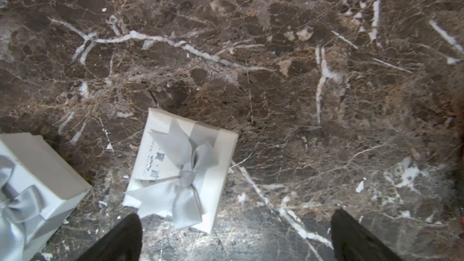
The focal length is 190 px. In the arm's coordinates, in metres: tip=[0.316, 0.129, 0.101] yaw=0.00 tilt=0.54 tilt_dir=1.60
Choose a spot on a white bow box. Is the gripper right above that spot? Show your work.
White bow box: at (41, 168)
Where the gripper would land: (238, 176)
Gap right in the picture ≈ -0.163 m
Gap up in the picture ≈ 0.011 m
Picture right, in the arm's axes = (cos(yaw), sin(yaw)) = (cos(0.00), sin(0.00)) = (1.000, 0.000)
Picture up, in the arm's axes = (-sin(yaw), cos(yaw)) = (0.000, 1.000)
Move = gap right · picture right + gap up · picture up = -0.163 · (1.000, 0.000) + 0.011 · (0.000, 1.000) = (-0.163, 0.011) m
Goal = tip + move = (0.316, 0.129) + (-0.163, 0.011) = (0.153, 0.140) m
Distance to move = √((-0.163)² + 0.011²) = 0.163 m
Lined up (within 0.02 m)? 0.163 ≥ 0.02, so no
